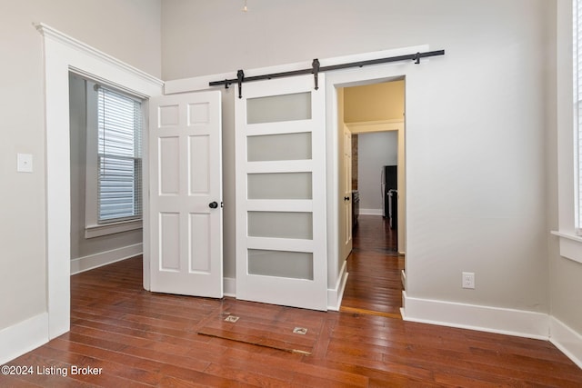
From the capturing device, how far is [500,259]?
201 cm

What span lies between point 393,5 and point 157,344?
3.34 meters

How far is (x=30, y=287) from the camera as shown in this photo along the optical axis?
71.3 inches

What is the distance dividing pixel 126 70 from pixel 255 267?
235cm

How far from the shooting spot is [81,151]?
11.9 ft

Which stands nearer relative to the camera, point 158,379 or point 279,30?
point 158,379

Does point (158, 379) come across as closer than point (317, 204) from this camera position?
Yes

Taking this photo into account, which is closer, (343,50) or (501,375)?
(501,375)

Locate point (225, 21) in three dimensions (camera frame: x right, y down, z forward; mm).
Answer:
(-701, -1838, 2676)

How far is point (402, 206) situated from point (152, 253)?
3.66m

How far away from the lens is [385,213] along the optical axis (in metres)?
8.82

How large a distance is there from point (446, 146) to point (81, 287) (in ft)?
13.5

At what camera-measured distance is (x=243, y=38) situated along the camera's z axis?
2.62 meters

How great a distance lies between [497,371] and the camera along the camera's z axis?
157 centimetres

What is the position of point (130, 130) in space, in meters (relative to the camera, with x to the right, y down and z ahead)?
(-2.75, -1.09, 4.30)

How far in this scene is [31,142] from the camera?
181cm

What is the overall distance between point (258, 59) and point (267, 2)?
0.56 meters

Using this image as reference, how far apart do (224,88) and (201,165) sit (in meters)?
0.87

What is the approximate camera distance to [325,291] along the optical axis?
2.32m

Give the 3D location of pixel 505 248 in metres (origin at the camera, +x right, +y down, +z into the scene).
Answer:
(1.70, 0.43, 2.00)

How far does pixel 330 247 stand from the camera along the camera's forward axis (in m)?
2.41

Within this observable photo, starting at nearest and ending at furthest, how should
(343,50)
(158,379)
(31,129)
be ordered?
(158,379) → (31,129) → (343,50)

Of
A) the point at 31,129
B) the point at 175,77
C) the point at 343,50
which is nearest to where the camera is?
the point at 31,129
